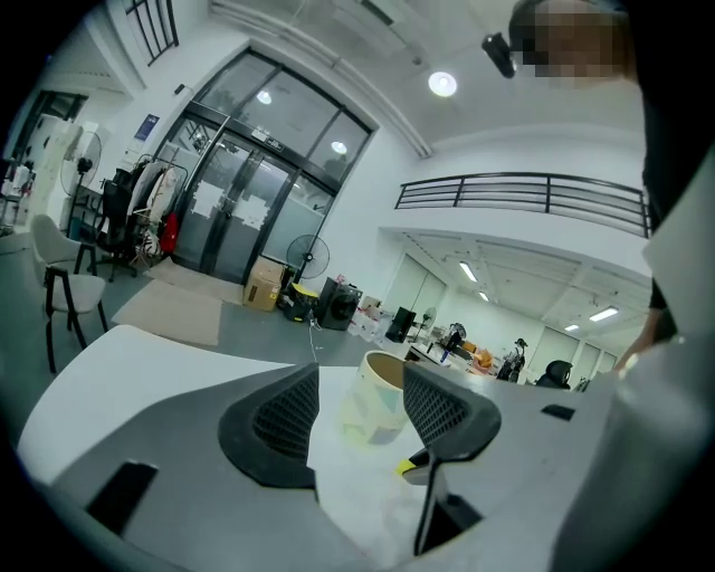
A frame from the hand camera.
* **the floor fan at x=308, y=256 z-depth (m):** 2.90
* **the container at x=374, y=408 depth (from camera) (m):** 0.31
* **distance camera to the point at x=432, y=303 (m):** 6.38
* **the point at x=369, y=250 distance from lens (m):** 4.02
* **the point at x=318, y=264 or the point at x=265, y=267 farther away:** point at x=318, y=264
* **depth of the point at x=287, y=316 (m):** 2.56
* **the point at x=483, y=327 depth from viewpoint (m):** 5.34
